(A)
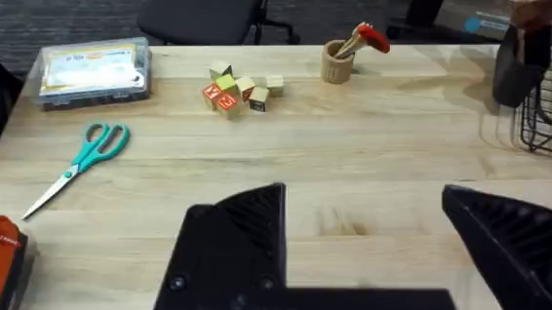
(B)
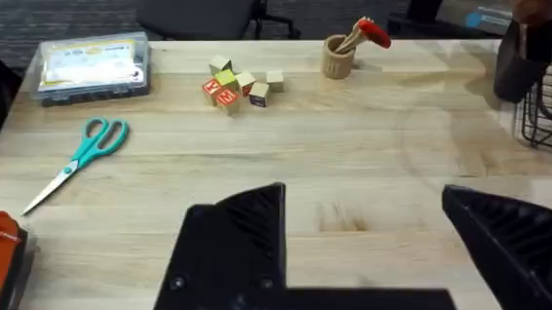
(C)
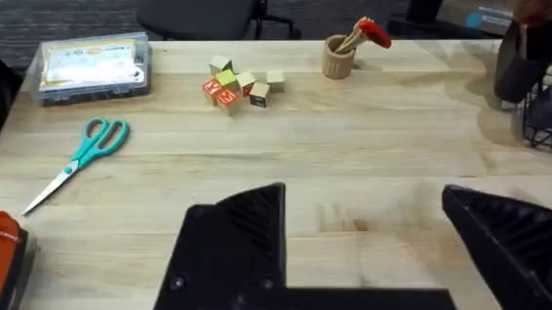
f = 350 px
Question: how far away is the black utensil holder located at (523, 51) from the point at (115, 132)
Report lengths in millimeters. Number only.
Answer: 678

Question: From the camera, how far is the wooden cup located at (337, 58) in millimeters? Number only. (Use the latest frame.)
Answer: 638

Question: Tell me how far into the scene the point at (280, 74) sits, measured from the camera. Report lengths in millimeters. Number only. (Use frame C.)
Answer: 651

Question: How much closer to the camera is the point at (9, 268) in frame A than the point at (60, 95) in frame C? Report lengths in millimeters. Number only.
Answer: 171

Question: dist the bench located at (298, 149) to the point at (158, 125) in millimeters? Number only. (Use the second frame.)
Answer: 255

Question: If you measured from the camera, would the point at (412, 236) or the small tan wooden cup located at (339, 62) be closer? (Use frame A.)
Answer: point at (412, 236)

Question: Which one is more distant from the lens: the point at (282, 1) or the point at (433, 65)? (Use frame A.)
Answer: point at (282, 1)

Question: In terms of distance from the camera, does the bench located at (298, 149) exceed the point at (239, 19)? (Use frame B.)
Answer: no

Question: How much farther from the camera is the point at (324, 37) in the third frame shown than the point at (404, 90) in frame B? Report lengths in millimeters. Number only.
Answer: 1194

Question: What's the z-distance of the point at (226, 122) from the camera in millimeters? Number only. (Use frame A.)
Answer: 647

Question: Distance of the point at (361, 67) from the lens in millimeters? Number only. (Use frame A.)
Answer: 706

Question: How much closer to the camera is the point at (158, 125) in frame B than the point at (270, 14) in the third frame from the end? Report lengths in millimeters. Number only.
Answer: 1348

